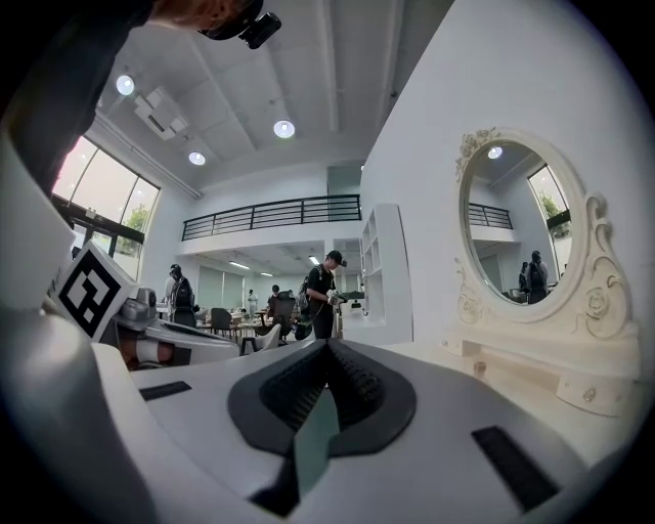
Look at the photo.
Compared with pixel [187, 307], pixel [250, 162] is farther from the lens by 2.85 m.
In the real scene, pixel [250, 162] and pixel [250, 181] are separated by 0.66 m, point to point.
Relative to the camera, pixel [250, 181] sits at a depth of 4.23 m.
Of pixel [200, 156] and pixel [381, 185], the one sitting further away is pixel [200, 156].
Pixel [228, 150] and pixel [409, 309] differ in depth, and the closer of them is pixel [409, 309].
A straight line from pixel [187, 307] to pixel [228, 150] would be 4.91 m long.
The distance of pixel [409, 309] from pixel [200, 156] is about 6.05 m.
